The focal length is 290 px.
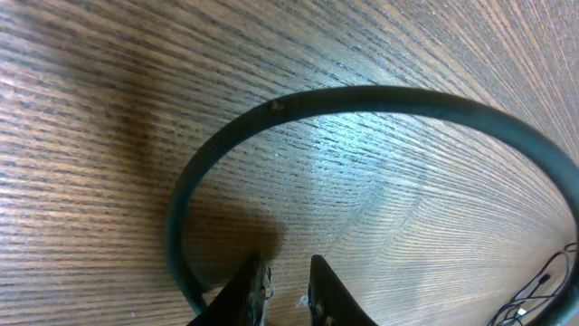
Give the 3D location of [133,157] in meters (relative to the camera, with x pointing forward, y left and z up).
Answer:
(0.061, 0.033, 0.001)

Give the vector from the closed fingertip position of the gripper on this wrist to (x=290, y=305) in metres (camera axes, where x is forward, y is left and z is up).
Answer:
(0.029, -0.001, -0.026)

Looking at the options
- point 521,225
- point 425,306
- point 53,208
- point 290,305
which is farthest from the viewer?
point 521,225

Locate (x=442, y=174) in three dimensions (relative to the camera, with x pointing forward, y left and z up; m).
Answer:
(0.133, -0.069, -0.005)

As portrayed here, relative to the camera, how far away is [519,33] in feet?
0.356

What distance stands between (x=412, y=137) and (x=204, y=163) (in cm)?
7.6

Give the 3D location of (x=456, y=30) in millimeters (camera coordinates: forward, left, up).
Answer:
(90, -51, 41)

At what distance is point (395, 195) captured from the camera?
4.77 inches

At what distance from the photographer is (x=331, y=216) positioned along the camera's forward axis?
107 millimetres

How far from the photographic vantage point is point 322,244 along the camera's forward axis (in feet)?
0.369

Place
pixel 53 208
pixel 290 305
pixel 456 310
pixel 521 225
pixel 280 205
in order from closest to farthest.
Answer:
1. pixel 53 208
2. pixel 280 205
3. pixel 290 305
4. pixel 521 225
5. pixel 456 310

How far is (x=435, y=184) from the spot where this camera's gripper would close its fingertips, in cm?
8.2

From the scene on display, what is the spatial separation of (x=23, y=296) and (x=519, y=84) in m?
0.183

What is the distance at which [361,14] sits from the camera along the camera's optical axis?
71mm

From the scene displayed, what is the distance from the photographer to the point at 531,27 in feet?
0.362

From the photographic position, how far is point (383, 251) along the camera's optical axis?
142mm

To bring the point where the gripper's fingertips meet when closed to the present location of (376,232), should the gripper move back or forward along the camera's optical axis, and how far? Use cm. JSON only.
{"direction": "forward", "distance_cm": 3.4}

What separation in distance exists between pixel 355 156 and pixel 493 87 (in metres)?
0.071

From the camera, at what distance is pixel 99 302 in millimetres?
75

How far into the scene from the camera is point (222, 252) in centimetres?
8.7

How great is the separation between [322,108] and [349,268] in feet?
0.282

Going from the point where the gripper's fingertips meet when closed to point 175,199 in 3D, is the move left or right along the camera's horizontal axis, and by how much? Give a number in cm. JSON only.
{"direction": "left", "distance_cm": 2.7}

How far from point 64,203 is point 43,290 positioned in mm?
24

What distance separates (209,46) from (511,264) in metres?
0.403

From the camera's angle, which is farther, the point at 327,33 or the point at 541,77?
the point at 541,77

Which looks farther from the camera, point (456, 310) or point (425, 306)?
point (456, 310)
